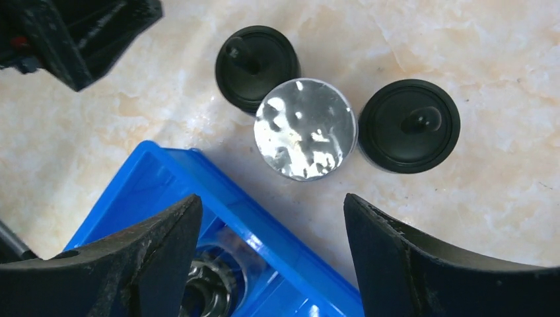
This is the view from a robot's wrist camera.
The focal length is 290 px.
- Checking: how far is the black-capped bottles at (x=408, y=125) from the surface at (x=193, y=185)?
- ~6.7 inches
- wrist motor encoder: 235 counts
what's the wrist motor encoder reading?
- 235 counts
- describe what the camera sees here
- Two round black-topped items and a shiny silver-topped one sit on a pale mottled surface beside a blue bin, with dark gripper fingers at the bottom edge.
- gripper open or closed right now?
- Open
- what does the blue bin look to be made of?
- Plastic
